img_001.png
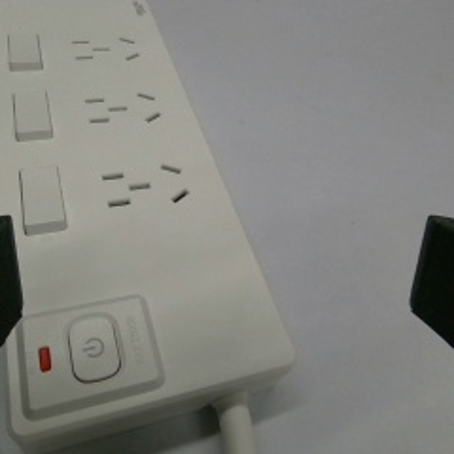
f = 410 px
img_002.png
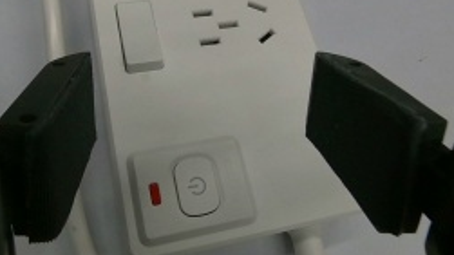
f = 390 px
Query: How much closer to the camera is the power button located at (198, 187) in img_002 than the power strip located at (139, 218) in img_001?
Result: 2.1 cm
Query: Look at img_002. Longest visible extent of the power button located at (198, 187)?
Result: 1.9 cm
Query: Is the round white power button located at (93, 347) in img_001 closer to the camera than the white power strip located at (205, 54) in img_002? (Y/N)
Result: Y
